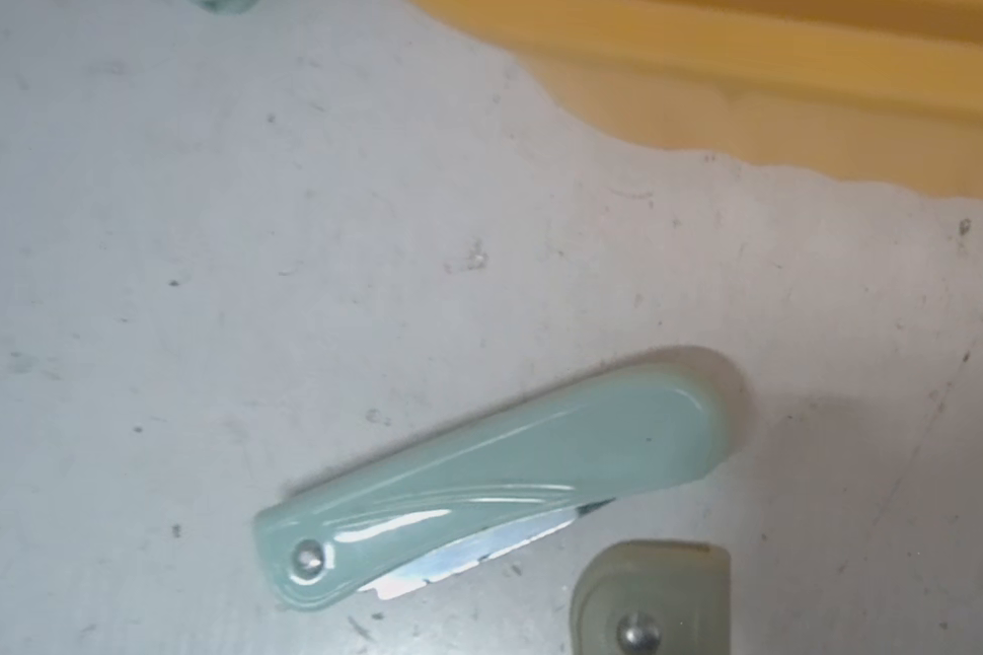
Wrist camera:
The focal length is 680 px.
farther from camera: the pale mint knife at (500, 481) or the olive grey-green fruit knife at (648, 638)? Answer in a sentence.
In this photo, of the pale mint knife at (500, 481) and the olive grey-green fruit knife at (648, 638), the more distant one is the pale mint knife.
